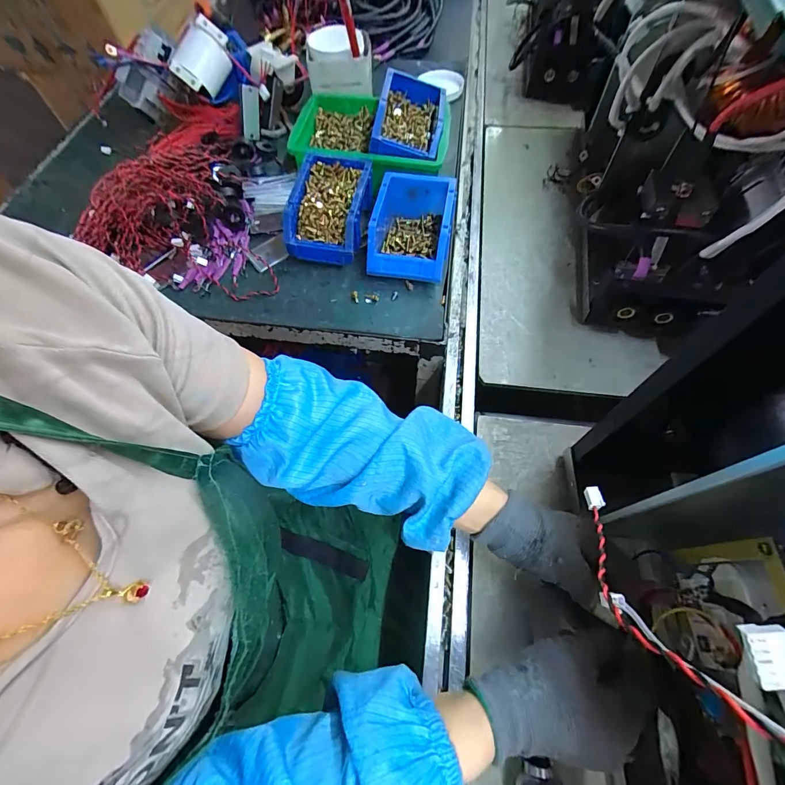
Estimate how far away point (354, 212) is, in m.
0.543
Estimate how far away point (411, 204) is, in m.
0.523
